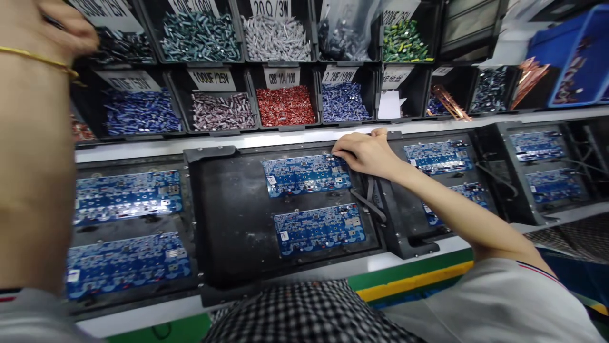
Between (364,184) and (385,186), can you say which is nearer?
(385,186)

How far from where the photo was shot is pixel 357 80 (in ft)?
1.02

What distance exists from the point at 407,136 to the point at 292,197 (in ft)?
0.99

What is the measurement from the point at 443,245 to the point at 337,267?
221 millimetres

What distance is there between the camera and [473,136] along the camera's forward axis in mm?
357

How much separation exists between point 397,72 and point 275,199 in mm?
422

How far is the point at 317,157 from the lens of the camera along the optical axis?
295 mm

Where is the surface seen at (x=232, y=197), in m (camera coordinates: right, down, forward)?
(-0.125, 0.059, 0.267)

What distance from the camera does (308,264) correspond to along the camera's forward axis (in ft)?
0.85

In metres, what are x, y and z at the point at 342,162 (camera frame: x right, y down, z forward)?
(0.081, -0.026, 0.301)

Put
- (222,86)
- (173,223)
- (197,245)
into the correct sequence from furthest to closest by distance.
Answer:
(222,86)
(173,223)
(197,245)

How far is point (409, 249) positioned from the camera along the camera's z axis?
25.2cm

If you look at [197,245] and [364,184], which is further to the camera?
[364,184]

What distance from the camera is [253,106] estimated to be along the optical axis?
0.833ft

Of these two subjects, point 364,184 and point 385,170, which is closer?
point 385,170

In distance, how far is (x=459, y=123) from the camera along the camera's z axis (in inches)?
13.64

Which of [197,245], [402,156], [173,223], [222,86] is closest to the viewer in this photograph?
[197,245]

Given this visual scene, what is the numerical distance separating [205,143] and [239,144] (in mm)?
58

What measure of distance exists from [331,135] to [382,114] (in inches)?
5.76

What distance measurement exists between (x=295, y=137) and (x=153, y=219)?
1.022 ft

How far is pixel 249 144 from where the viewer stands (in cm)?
28.4

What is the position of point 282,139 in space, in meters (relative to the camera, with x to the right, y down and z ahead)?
(-0.039, -0.086, 0.292)

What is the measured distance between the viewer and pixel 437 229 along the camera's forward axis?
0.31m
